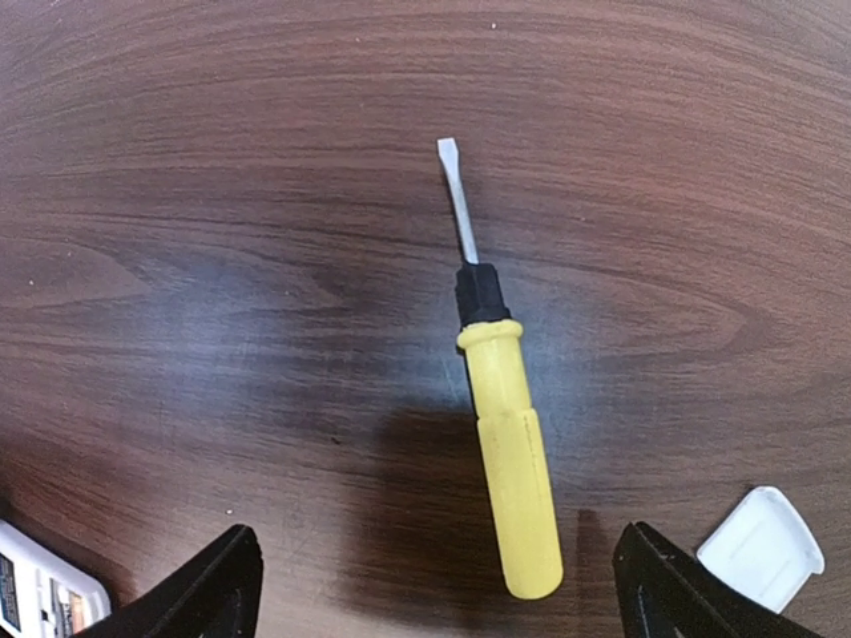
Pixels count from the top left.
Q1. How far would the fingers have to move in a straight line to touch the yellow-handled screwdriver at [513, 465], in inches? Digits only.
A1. 1.3

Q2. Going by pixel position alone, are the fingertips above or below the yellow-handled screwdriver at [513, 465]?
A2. below

